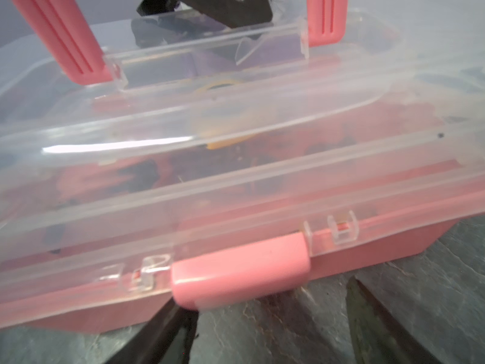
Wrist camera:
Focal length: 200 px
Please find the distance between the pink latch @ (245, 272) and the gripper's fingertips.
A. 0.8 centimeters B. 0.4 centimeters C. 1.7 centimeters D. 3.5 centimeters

D

